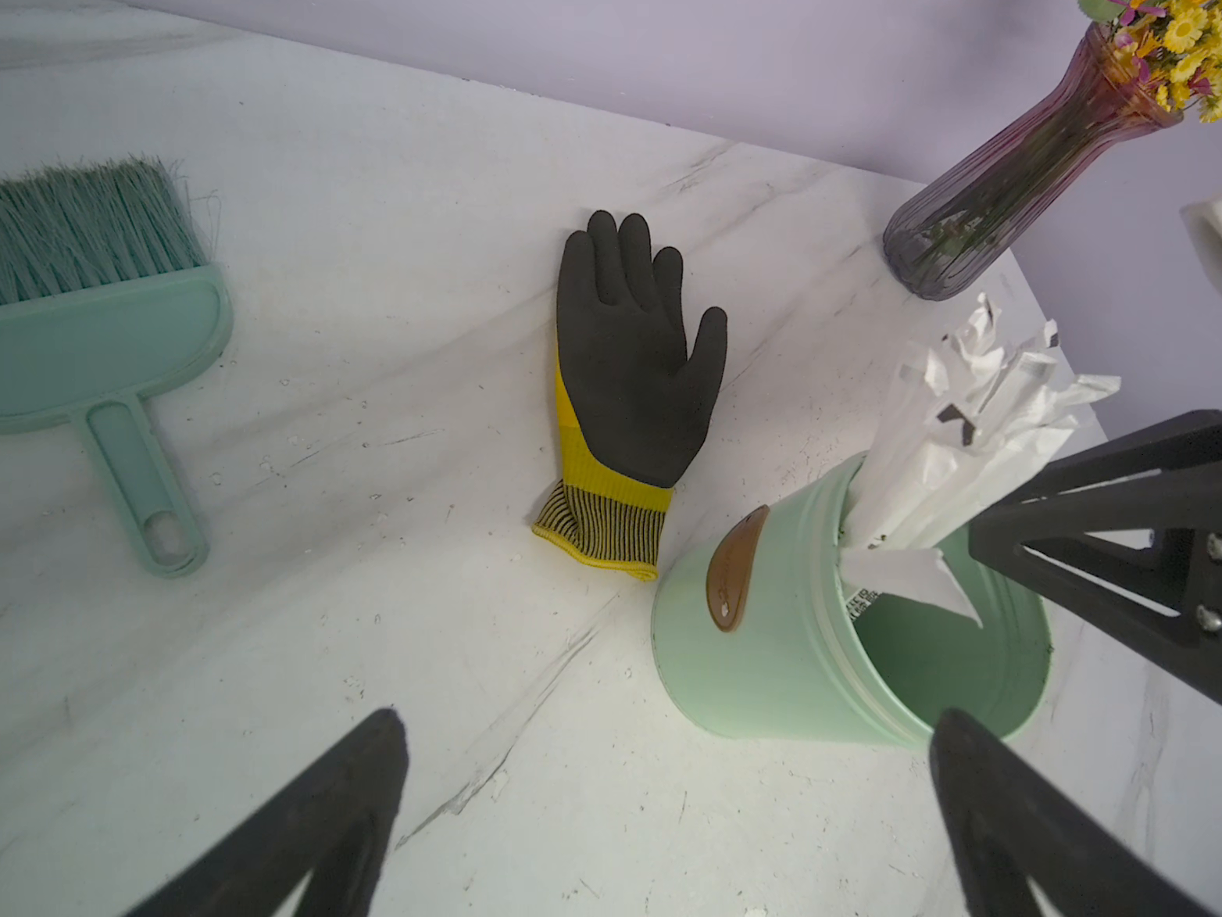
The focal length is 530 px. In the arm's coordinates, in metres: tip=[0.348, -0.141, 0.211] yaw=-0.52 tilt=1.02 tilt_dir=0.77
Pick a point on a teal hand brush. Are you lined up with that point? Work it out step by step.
Teal hand brush: at (74, 302)
Where the gripper would land if it went straight down: (508, 743)
Error right in the picture ~ -0.213 m
Error up in the picture ~ 0.161 m
Picture right, in the arm's axes = (cos(yaw), sin(yaw)) = (cos(-0.52), sin(-0.52)) = (0.868, -0.497)
Picture up, in the arm's axes = (-sin(yaw), cos(yaw)) = (0.497, 0.868)
Move = error right * picture right + error up * picture up = -0.213 * (0.868, -0.497) + 0.161 * (0.497, 0.868) = (-0.105, 0.246) m
Target = tip + move = (0.348, -0.141) + (-0.105, 0.246) = (0.243, 0.105) m
Length of the move = sqrt((-0.105)**2 + 0.246**2) = 0.267 m
Lined up (within 0.02 m)? 0.267 >= 0.02, so no
